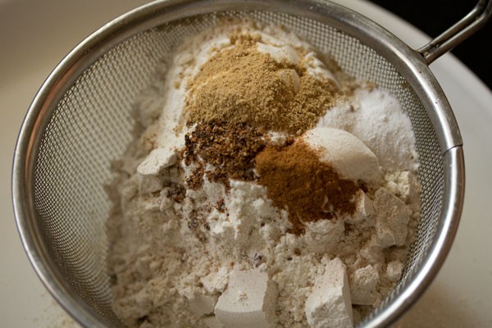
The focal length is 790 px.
**wondering how long the dark brown spice at x=304, y=184 is
Use cm. Round it. Leave out the unit.**
4

**How far away does the white powder clump at x=377, y=127 sit from the point where this was shot, in cm? Round it. Leave out the unit.**
31

